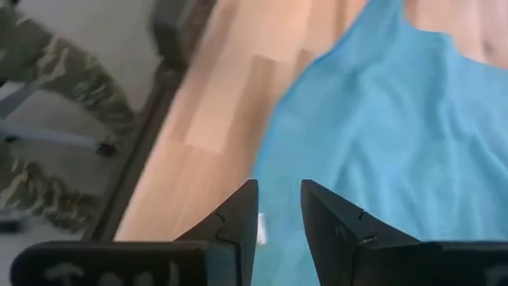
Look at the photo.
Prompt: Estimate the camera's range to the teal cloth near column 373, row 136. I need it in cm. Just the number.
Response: 24.4

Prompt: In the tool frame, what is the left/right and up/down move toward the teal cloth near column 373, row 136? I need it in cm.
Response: 10.1 right, 2.2 down

